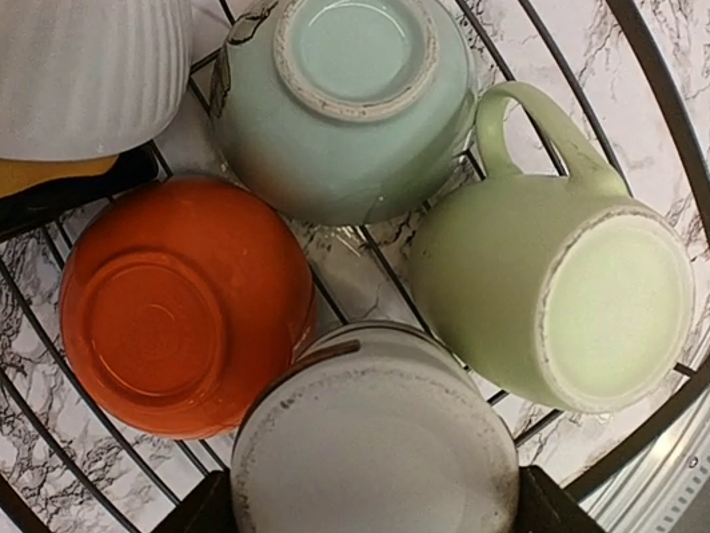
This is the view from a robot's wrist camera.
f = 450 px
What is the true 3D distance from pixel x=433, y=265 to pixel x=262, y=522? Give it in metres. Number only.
0.111
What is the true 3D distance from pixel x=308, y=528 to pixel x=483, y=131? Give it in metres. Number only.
0.160
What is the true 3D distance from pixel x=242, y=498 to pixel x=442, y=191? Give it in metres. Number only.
0.172
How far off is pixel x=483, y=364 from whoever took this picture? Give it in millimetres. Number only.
135
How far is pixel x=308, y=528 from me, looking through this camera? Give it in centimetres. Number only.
7.7
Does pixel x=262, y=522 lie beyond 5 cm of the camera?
yes
